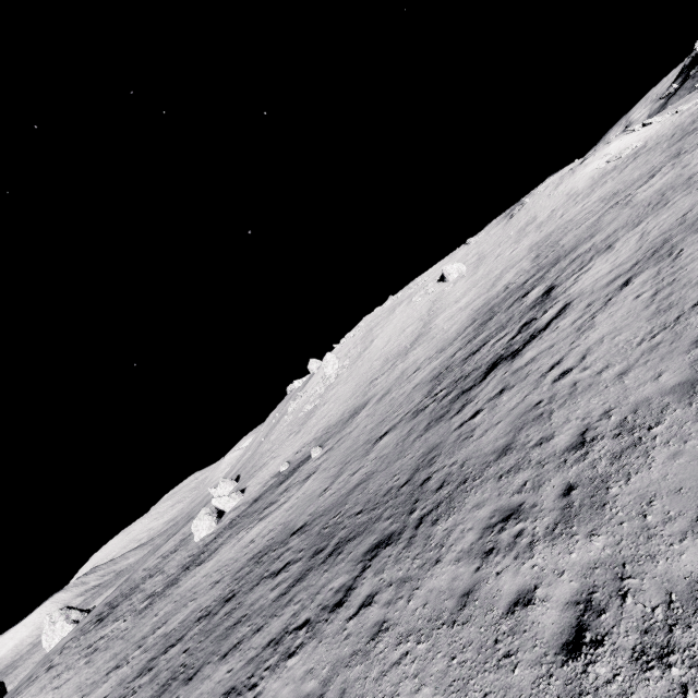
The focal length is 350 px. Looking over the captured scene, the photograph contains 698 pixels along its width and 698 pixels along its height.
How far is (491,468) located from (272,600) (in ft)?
29.4

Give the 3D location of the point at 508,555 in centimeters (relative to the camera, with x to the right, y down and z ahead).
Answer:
(296, 382, 646)

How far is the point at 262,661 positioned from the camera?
9320 millimetres

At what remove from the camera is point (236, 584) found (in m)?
16.5

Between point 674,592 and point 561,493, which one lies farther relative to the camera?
point 561,493

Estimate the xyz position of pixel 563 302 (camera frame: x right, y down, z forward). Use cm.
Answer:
(1021, -221, 1662)

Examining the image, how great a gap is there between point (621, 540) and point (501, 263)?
129 ft

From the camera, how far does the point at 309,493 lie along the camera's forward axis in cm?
2102

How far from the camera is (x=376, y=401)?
3019 centimetres

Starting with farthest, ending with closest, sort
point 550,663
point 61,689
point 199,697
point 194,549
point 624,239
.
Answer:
1. point 194,549
2. point 61,689
3. point 624,239
4. point 199,697
5. point 550,663

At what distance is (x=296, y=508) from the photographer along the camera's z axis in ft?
66.2

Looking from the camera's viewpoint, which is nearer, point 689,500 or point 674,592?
point 674,592

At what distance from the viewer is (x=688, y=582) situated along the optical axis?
4.20 metres

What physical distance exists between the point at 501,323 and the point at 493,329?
24.6 inches

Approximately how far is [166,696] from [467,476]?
12.6m

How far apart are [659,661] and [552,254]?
29.5 meters

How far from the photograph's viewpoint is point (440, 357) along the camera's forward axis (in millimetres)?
26688

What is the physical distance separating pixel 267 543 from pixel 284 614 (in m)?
8.33

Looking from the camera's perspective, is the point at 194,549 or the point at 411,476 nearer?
the point at 411,476

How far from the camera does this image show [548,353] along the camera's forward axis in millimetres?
12898

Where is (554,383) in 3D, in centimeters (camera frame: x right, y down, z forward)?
(628, 105, 1066)

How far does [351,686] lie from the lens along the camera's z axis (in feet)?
21.3

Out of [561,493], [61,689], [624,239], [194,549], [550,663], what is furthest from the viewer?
[194,549]
